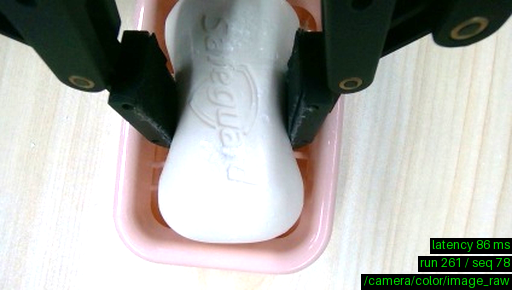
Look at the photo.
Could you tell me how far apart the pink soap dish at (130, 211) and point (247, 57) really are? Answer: roughly 7.4 centimetres
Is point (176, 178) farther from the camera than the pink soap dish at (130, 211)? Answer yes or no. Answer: no
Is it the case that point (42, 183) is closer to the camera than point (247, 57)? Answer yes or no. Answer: no
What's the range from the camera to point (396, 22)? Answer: roughly 6.3 centimetres
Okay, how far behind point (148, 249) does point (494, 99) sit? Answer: roughly 3.9 centimetres
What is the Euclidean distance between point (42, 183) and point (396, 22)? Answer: roughly 16.6 centimetres
